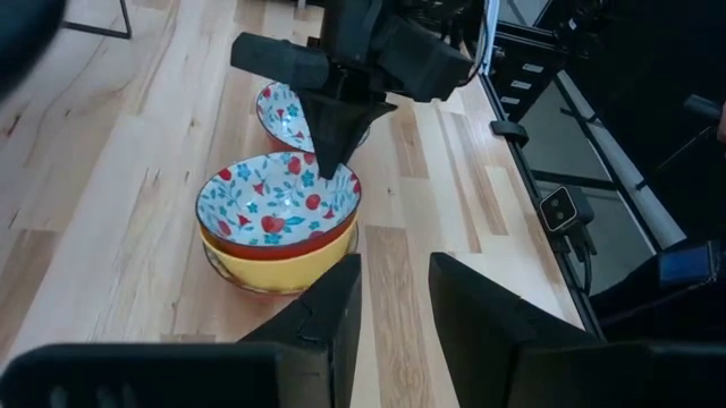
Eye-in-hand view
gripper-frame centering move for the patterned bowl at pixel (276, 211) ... 3 in to the left; 2 in down
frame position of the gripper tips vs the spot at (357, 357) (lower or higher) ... higher
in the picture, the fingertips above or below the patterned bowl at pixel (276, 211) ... below
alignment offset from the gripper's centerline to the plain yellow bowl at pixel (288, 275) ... 2 in to the left; 3 in down
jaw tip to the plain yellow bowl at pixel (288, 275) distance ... 6 in
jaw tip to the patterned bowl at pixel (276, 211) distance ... 9 in
